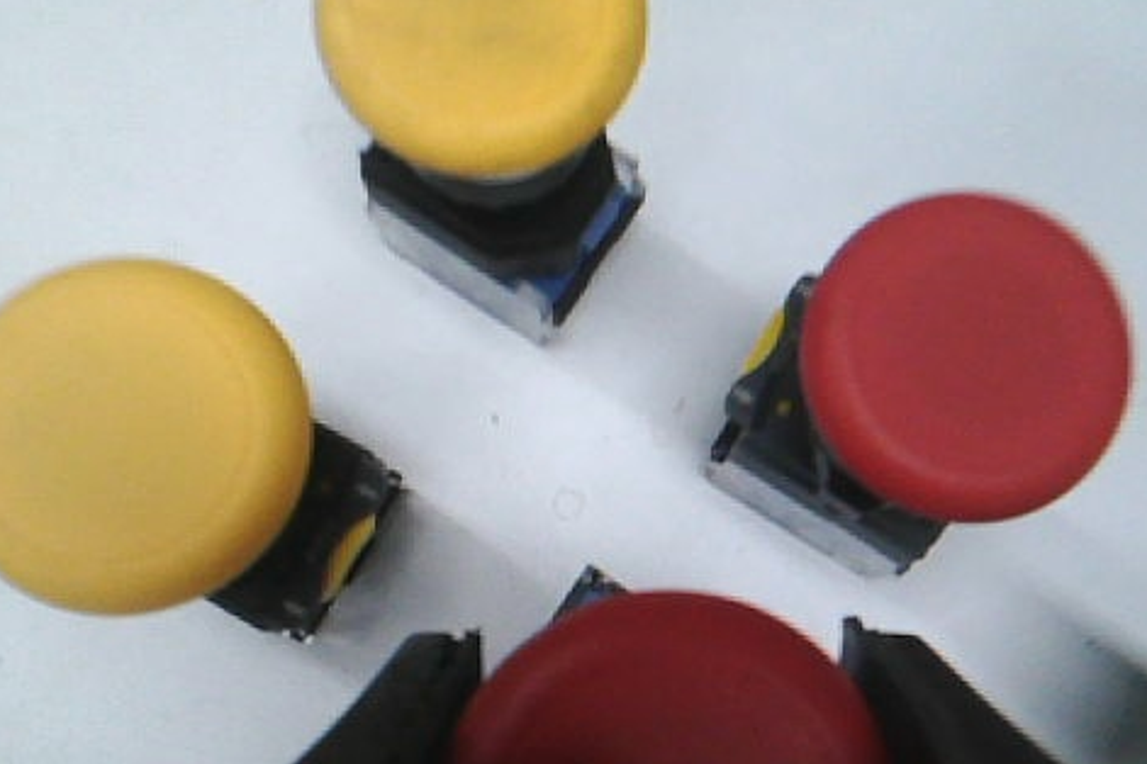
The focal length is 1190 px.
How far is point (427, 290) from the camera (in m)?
0.210
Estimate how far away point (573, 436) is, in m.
0.208
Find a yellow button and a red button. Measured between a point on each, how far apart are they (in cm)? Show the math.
Yellow button: pixel (125, 419), depth ≈ 12.7 cm
Red button: pixel (963, 346), depth ≈ 13.7 cm
Gap in the image plane ≈ 9.2 cm
Depth gap = 13.7 − 12.7 = 1.0 cm
Total distance = √(gap in the image plane² + depth gap²) = √(9.2² + 1.0²) = 9.3 cm
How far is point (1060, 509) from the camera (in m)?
0.213
